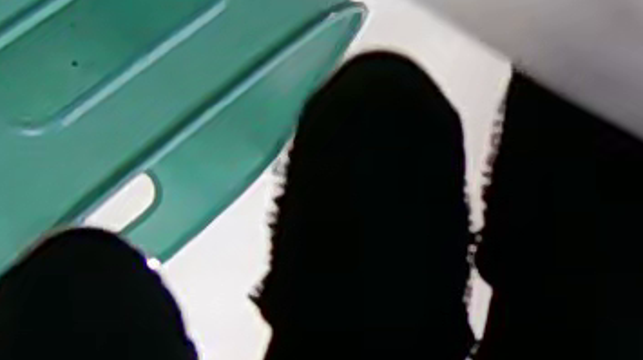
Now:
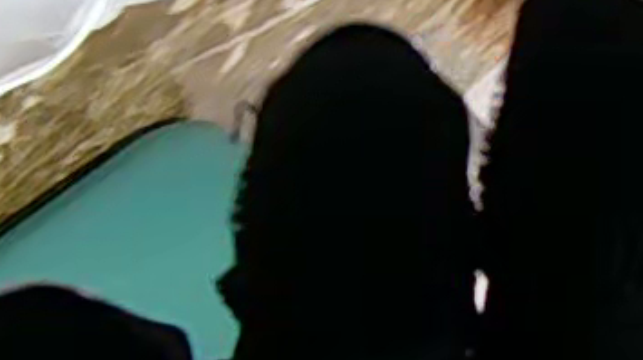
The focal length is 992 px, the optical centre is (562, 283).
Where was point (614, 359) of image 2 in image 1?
moved
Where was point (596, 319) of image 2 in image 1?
moved
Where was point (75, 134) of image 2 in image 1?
out of view
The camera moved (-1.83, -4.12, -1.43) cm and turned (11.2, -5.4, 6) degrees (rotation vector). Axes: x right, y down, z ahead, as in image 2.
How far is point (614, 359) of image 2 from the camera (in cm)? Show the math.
Match in image 1: it moved, so can't triangulate
Estimated depth ≈ 9.0 cm
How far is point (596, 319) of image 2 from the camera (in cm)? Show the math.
Match in image 1: it moved, so can't triangulate
Estimated depth ≈ 9.0 cm
